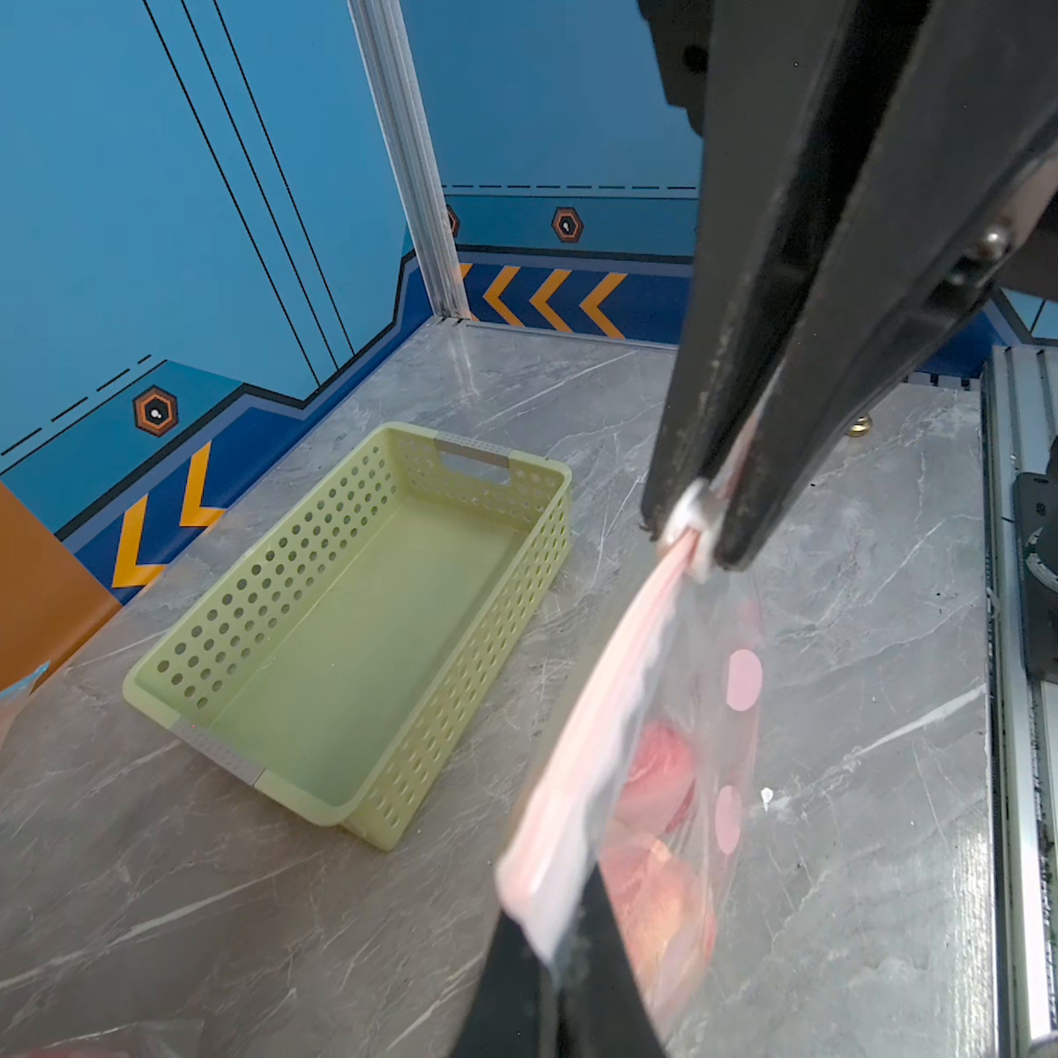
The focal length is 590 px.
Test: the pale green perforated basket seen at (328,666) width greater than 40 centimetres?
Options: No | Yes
No
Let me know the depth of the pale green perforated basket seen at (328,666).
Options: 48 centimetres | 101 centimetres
48 centimetres
